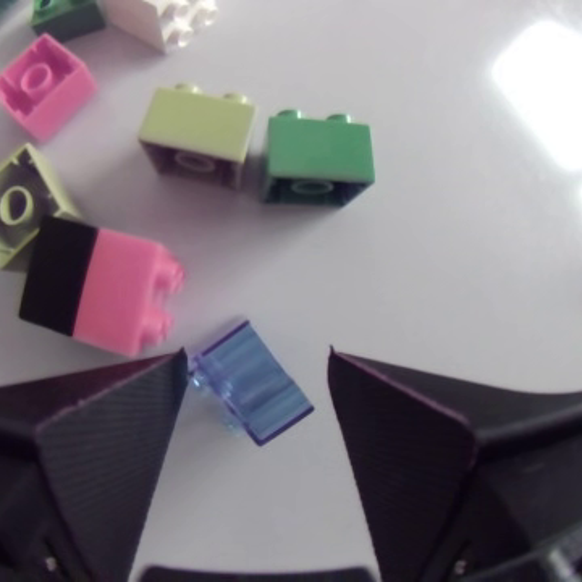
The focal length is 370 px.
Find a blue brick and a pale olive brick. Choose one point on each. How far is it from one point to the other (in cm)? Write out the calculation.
Blue brick: at (249, 382), depth ≈ 9.4 cm
Pale olive brick: at (18, 202), depth ≈ 10.7 cm
Gap in the image plane ≈ 9.6 cm
Depth gap = 10.7 − 9.4 = 1.3 cm
Total distance = √(gap in the image plane² + depth gap²) = √(9.6² + 1.3²) = 9.7 cm
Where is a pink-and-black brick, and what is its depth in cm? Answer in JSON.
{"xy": [97, 286], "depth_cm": 9.3}
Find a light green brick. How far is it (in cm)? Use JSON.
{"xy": [198, 133], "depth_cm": 9.8}
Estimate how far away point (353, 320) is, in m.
0.128
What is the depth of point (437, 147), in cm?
13.7
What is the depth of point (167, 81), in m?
0.131
